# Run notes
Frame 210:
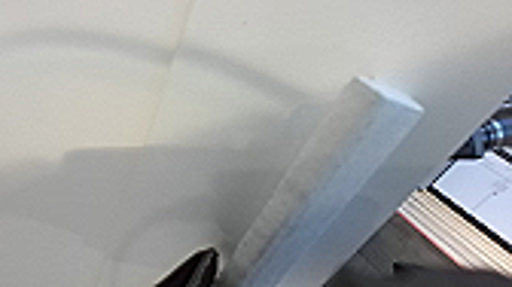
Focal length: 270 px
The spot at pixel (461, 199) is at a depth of 3.00 m.
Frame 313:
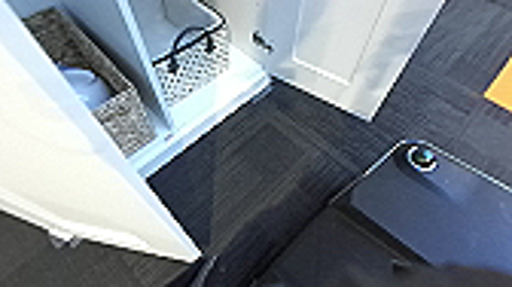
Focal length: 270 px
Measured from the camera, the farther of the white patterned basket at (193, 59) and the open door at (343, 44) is the white patterned basket.
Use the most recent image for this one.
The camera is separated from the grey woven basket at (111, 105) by 0.61 m.
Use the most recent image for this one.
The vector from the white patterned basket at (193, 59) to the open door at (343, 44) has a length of 0.42 m.
